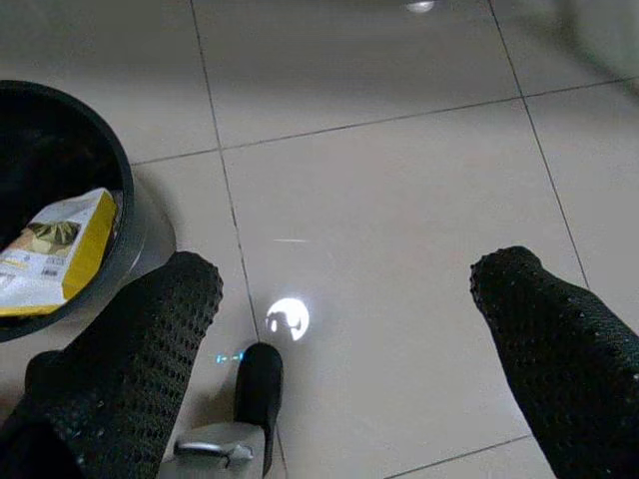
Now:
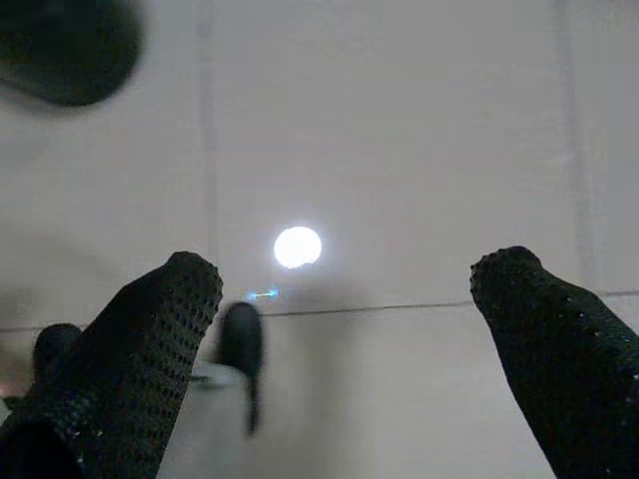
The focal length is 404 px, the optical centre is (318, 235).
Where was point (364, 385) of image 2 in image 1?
out of view
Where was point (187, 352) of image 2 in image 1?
on the gripper
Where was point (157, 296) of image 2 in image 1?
on the gripper
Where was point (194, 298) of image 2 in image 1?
on the gripper
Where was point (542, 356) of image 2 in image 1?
on the gripper
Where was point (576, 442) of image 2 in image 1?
on the gripper
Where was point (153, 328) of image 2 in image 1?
on the gripper
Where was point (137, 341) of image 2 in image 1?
on the gripper
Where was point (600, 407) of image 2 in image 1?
on the gripper
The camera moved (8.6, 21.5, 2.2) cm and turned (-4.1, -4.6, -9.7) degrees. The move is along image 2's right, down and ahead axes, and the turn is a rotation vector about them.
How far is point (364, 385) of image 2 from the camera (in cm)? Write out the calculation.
Match in image 1: out of view, so can't triangulate
Estimated depth: about 58.5 cm
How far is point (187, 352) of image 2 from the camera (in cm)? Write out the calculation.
Match in image 1: it moves with the camera, so can't triangulate
Estimated depth: about 8.4 cm
